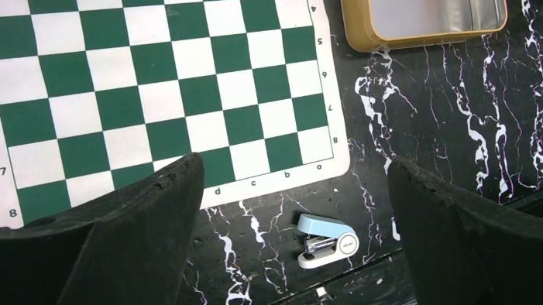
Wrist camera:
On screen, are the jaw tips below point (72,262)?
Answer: no
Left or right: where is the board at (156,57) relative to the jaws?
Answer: left
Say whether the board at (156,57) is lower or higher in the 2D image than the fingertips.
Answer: higher
